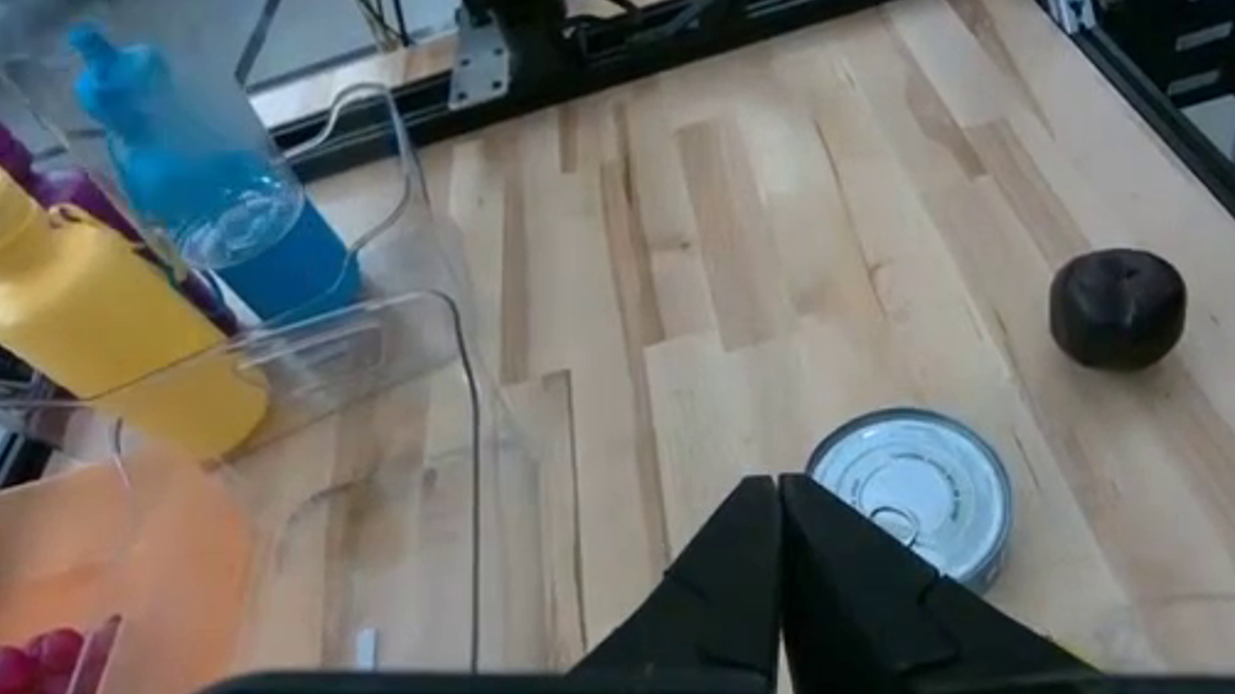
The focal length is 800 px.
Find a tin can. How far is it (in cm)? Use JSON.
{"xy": [904, 458], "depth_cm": 33.7}
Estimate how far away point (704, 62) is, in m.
0.620
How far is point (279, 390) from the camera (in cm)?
46.8
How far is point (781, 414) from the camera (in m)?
0.401
